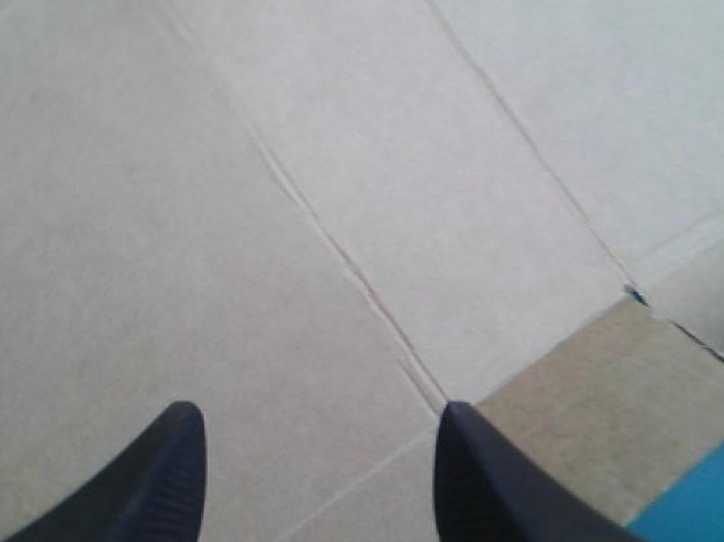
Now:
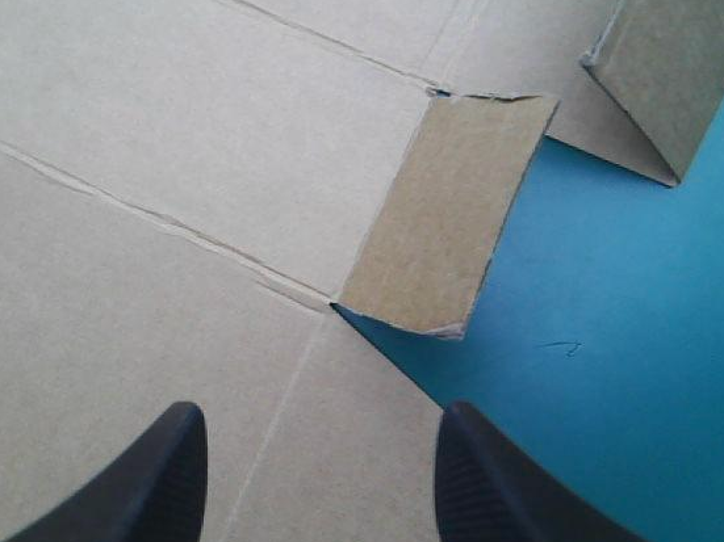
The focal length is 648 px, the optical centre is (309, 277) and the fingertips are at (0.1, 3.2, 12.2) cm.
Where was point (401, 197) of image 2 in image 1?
[566, 366]
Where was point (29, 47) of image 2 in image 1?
[317, 52]
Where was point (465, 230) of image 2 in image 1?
[643, 449]
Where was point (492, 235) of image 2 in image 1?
[675, 474]
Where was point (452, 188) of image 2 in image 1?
[635, 399]
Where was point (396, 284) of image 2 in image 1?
[542, 446]
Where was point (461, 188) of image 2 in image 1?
[648, 406]
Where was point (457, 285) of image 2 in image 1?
[619, 494]
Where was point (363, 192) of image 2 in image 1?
[528, 338]
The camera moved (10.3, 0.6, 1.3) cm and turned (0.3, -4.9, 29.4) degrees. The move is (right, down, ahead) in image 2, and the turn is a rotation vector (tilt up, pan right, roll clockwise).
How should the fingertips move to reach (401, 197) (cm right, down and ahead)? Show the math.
Match in image 1: (566, 366)
Lens distortion: small
Corrected for the turn = (566, 366) rotated by (-0.3, 4.9, -29.4) degrees = (642, 215)
Disparity in x = 642 - 401 = 241 px
Pixels from centre = 642 - 309 = 333 px
Depth = (focal length * move right - pixels from centre * move ahead) / disparity = (648 * 10.3 - 333 * 1.3) / 241 = (6674.4 - 432.9) / 241 = 6241.5 / 241 = 25.9 cm
Right of the camera = (x - centre x) * depth / focal length = (401 - 309) * 25.9 / 648 = 3.7 cm
Down from the camera = (y - centre y) * depth / focal length = (197 - 277) * 25.9 / 648 = -3.2 cm
From the fingertips = (right, down, depth) - fingertips = (3.7, -3.2, 25.9) - (0.1, 3.2, 12.2) = (3.6, -6.4, 13.7) cm
If I closed now, would that point be between the fingertips? no
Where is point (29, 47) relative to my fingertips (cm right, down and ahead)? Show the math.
Match in image 1: (317, 52)
Lens distortion: small
Corrected for the turn = (317, 52) rotated by (-0.3, 4.9, -29.4) degrees = (260, 67)
Disparity in x = 260 - 29 = 231 px
Pixels from centre = 260 - 309 = -49 px
Depth = (focal length * move right - pixels from centre * move ahead) / disparity = (648 * 10.3 - (-49) * 1.3) / 231 = (6674.4 - (-63.7)) / 231 = 6738.1 / 231 = 29.2 cm
Right of the camera ~ -12.4 cm
Down from the camera ~ -10.2 cm
From the fingertips = (right, down, depth) - fingertips = (-12.4, -10.2, 29.2) - (0.1, 3.2, 12.2) = (-12.5, -13.4, 17.0) cm
If I closed now, would that point be between the fingertips? no
